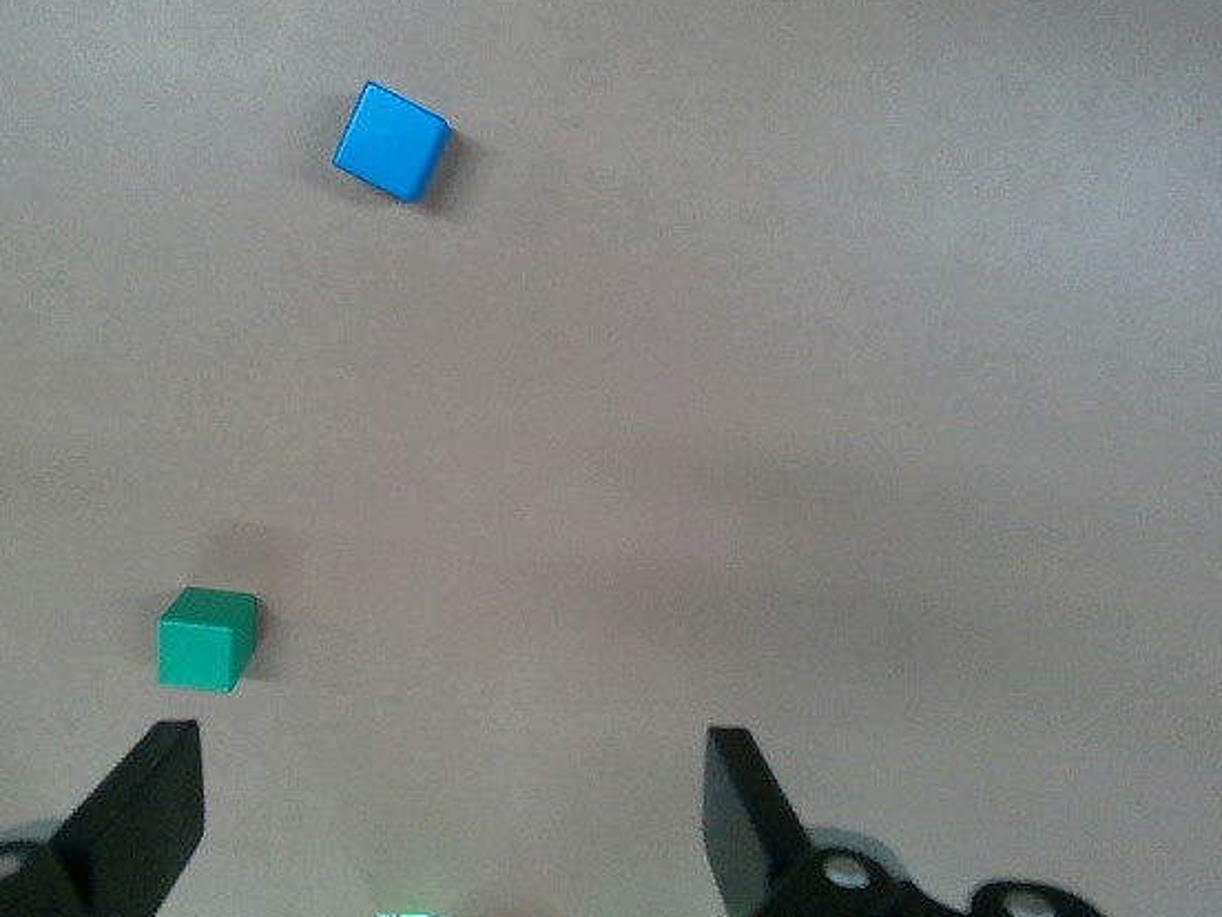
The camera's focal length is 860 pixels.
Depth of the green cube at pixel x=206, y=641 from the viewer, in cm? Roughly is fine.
56 cm.
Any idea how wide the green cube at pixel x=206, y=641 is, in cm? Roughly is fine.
6 cm.
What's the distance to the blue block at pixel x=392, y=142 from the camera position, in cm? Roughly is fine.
47 cm.
